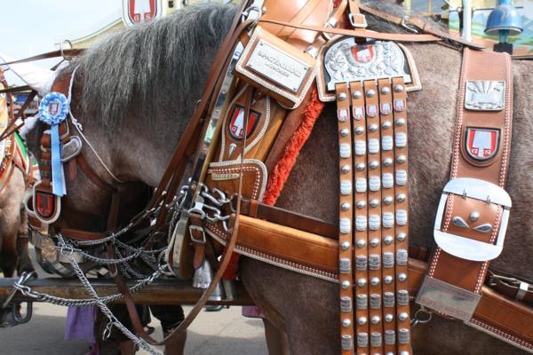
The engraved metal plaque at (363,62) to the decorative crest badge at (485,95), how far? 0.8ft
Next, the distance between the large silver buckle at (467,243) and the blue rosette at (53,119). 3.5ft
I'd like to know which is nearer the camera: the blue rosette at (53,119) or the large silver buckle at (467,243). the large silver buckle
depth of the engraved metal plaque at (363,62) 5.3ft
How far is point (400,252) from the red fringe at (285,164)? 1.0ft
